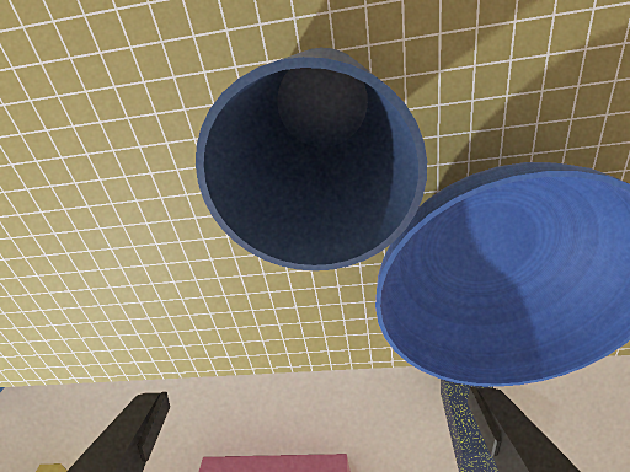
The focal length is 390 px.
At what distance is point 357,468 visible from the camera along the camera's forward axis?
7.434 feet

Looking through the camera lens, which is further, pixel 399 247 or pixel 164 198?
pixel 164 198

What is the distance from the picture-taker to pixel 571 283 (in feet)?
0.87

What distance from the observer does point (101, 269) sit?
310mm

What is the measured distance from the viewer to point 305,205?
0.631ft

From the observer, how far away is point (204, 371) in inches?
14.77

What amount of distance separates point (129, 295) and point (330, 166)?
0.21 meters

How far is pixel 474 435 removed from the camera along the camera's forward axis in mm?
1456

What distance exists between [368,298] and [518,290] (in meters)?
0.11

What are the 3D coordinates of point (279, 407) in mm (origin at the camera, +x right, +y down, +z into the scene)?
(-177, 864, 1970)

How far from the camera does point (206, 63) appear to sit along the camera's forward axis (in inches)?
8.65

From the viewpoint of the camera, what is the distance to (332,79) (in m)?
0.22

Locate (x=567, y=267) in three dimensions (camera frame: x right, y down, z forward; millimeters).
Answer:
(172, 21, 266)

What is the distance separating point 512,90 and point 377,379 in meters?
1.75

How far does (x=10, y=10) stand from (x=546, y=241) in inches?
13.74

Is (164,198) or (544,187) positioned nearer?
(544,187)

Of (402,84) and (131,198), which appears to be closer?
(402,84)

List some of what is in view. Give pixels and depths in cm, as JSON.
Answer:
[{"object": "bowl", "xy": [511, 275], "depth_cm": 28.4}, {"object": "cup", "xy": [311, 162], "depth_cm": 22.4}]
